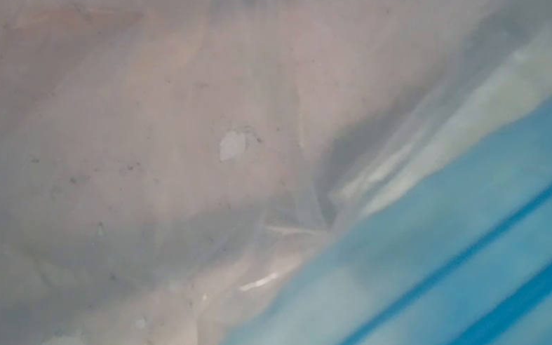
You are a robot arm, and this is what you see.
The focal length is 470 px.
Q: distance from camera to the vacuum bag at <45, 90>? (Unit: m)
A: 0.166 m
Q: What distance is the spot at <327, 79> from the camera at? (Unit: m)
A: 0.204 m
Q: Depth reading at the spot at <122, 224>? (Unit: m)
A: 0.170 m
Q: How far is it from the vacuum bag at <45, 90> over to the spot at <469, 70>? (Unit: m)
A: 0.182 m
